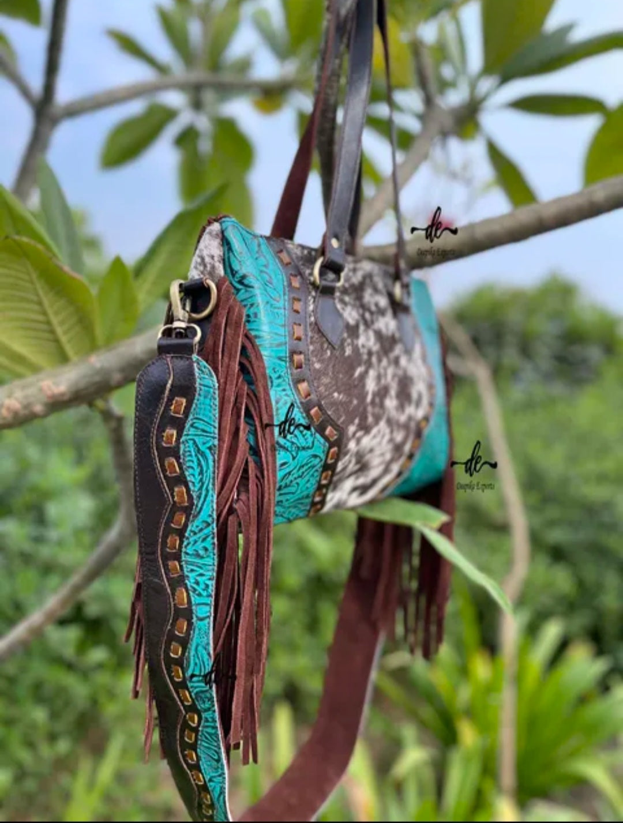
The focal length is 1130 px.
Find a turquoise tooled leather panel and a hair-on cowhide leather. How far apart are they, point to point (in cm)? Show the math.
Turquoise tooled leather panel: at (272, 346), depth ~ 85.4 cm
Hair-on cowhide leather: at (355, 374), depth ~ 92.8 cm
Offset in the image plane ~ 6.8 cm
Depth offset = 92.8 - 85.4 = 7.4 cm
Straight-line distance = sqrt(offset in the image plane**2 + depth offset**2) = sqrt(6.8**2 + 7.4**2) = 10.0 cm
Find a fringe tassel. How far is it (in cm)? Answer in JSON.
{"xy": [241, 521], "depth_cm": 82.1}
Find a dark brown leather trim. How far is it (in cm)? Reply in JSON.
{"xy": [306, 370], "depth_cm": 87.3}
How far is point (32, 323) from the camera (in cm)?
99.7
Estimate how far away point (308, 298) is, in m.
0.885
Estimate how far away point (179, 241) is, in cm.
110.2
